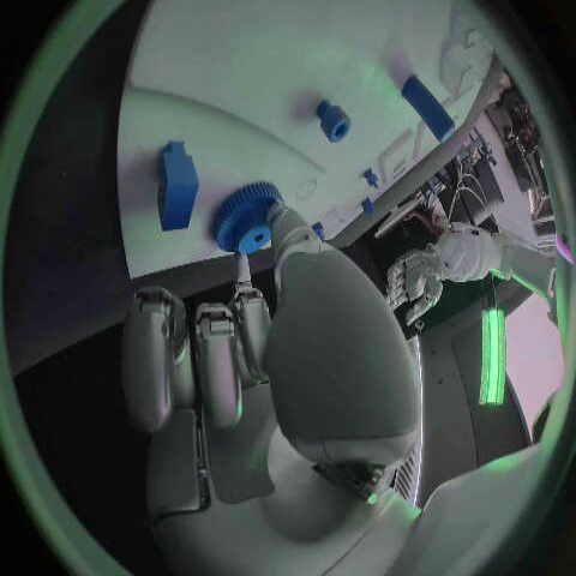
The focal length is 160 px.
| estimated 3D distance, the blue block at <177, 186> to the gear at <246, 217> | 63mm |
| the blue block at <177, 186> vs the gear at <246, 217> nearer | the blue block |
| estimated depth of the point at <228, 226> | 103mm |
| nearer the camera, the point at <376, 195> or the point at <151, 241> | the point at <151, 241> |
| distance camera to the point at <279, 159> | 96mm |
